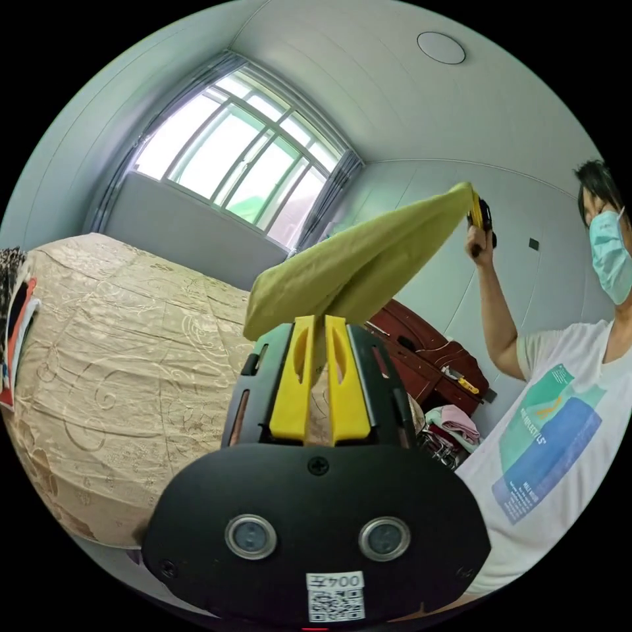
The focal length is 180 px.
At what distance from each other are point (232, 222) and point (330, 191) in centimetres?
208.6

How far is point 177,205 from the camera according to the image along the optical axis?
1921mm

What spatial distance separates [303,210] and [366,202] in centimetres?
129.6

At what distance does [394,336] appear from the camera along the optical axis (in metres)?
1.995

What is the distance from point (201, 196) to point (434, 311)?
3.642 meters

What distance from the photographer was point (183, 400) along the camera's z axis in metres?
0.446

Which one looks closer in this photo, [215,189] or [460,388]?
[460,388]

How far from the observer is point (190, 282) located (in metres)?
1.409

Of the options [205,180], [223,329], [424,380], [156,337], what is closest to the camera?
[156,337]

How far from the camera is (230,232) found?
105.14 inches

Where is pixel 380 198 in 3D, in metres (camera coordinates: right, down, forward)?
(1.095, -2.225, 2.822)

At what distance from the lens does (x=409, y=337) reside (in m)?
1.913

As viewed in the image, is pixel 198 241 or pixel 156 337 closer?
pixel 156 337

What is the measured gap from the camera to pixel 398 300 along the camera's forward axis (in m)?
2.197

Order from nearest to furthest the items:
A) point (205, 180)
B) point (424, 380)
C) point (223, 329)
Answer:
1. point (223, 329)
2. point (424, 380)
3. point (205, 180)

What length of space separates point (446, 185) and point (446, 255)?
1381mm

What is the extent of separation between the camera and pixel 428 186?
221.9 cm

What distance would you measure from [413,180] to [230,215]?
10.499 ft

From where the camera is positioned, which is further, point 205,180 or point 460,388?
point 205,180

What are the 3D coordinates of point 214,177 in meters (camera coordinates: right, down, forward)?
(-1.698, -2.319, 2.153)

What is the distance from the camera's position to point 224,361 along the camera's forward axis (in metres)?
0.773

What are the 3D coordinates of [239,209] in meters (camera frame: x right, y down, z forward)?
(-1.400, -1.946, 2.714)

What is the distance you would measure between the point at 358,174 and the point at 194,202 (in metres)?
3.460
